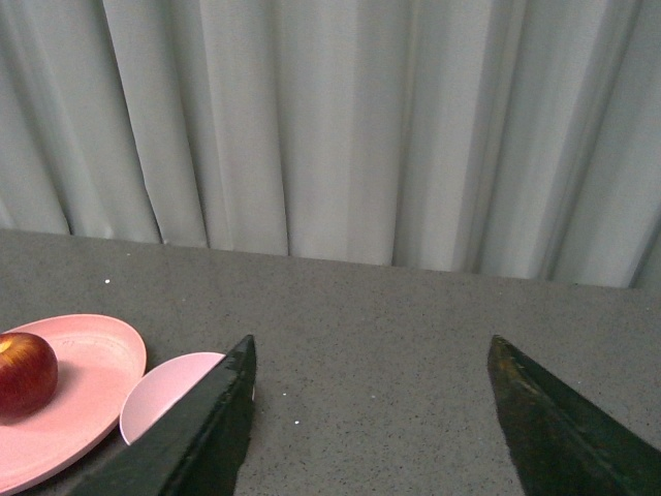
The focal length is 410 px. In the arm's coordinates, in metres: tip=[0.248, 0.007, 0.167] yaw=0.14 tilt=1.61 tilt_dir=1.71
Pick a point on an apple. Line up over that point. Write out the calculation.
Apple: at (28, 361)
Going straight down, the gripper lands: below the picture
Error right in the picture ~ -0.316 m
Error up in the picture ~ 0.229 m
Picture right, in the arm's axes = (cos(yaw), sin(yaw)) = (cos(0.14), sin(0.14)) = (0.990, 0.140)
Picture up, in the arm's axes = (-sin(yaw), cos(yaw)) = (-0.140, 0.990)
Move = error right * picture right + error up * picture up = -0.316 * (0.990, 0.140) + 0.229 * (-0.140, 0.990) = (-0.345, 0.182) m
Goal = tip + move = (0.248, 0.007) + (-0.345, 0.182) = (-0.097, 0.189) m
Length of the move = sqrt((-0.345)**2 + 0.182**2) = 0.390 m
Already lined up (within 0.02 m)? 0.390 >= 0.02, so no
